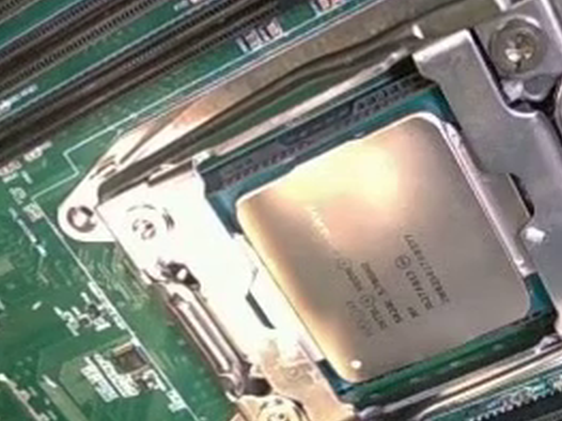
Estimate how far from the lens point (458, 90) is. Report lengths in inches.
5.0 in.

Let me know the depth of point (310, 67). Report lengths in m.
0.135 m.

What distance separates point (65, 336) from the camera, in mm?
169 mm.

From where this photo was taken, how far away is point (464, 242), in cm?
13.8 cm.

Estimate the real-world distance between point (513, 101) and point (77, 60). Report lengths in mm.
72 mm.

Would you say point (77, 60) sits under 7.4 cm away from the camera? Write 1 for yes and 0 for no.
0

